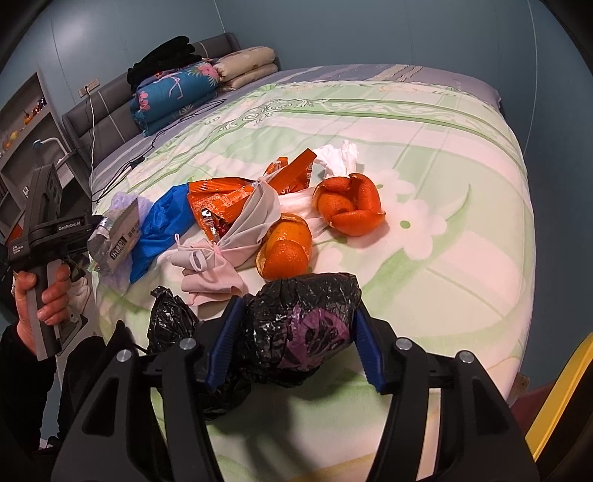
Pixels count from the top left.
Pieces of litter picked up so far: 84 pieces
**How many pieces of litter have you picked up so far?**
84 pieces

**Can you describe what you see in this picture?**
A bed with a pale green floral cover has orange peels, crumpled wrappers and bags scattered on it, with folded bedding at the far end and a person's hand holding a device at the left.

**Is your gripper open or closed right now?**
It is partly open, with its jaws on either side of a black plastic bundle.

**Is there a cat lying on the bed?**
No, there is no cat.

**Tell me how far into the scene the point at (303, 326) sits, measured from the camera. (Unit: cm) Answer in a sentence.**
The camera depth at the point at (303, 326) is 9.1cm.

